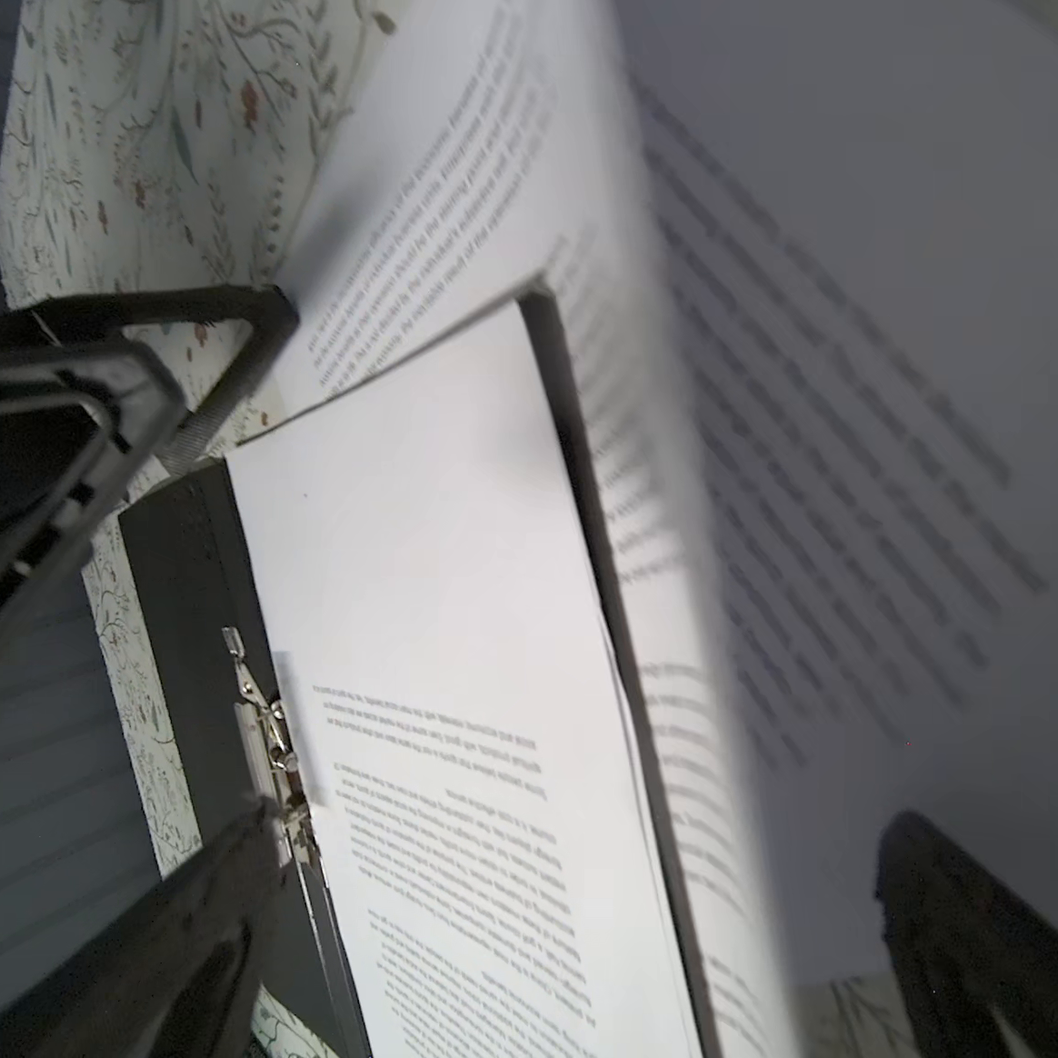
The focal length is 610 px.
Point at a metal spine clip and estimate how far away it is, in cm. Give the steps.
Position in the image: (264, 733)
Endpoints: (234, 627), (302, 861)
Apparent size = √((302 − 234)² + (861 − 627)²) = 244 px
Physical size ≈ 11.7 cm
Distance = focal length × physical size / apparent size = 610 × 11.7 / 244 = 29.2 cm
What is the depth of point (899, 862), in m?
0.094
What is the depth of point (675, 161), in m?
0.110
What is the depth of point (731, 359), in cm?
11.0
